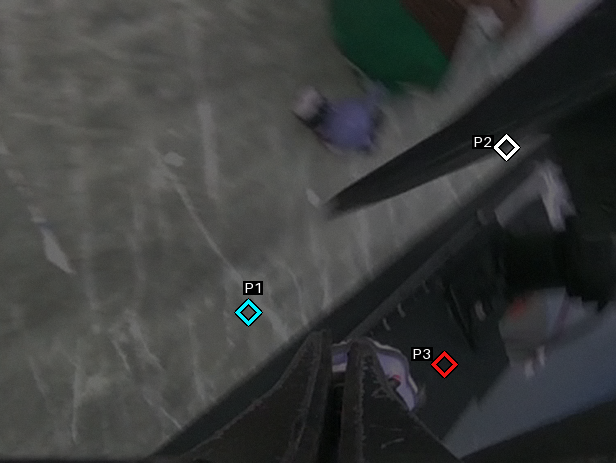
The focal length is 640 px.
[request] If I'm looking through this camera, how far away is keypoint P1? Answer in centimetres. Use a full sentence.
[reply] Keypoint P1 lies at roughly 39.8 cm from the camera.
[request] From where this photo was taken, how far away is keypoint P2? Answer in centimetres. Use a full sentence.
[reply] The camera is separated from keypoint P2 by 16.2 cm.
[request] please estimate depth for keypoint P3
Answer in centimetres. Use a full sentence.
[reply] The camera's distance to keypoint P3 comes out to 51.3 cm.
